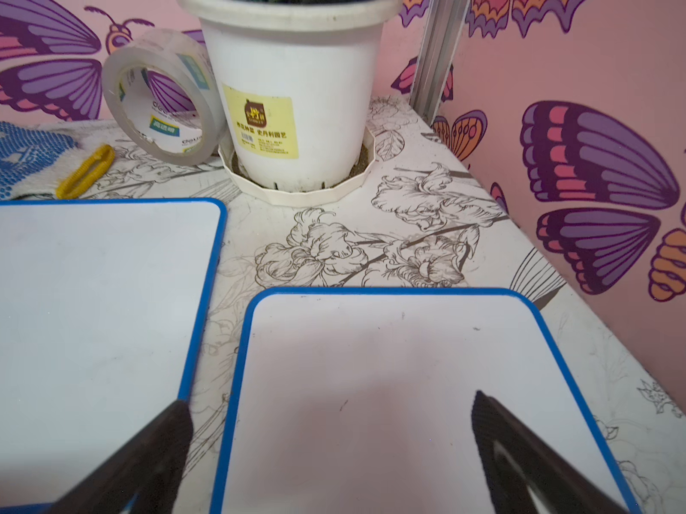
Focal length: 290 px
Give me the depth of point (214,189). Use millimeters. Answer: 282 millimeters
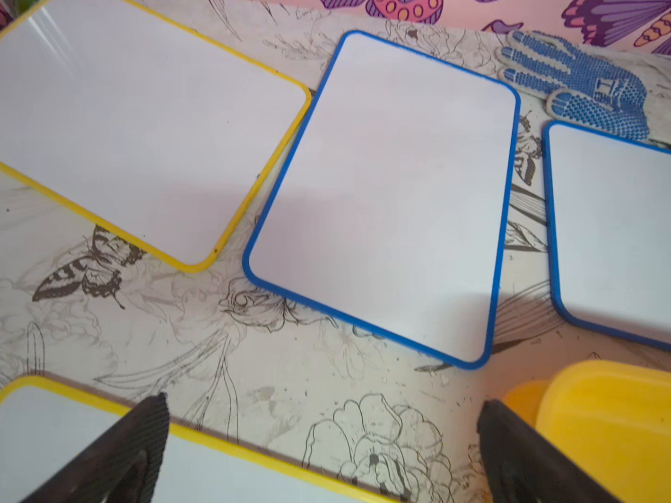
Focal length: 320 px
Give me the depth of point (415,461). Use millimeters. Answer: 231 millimeters
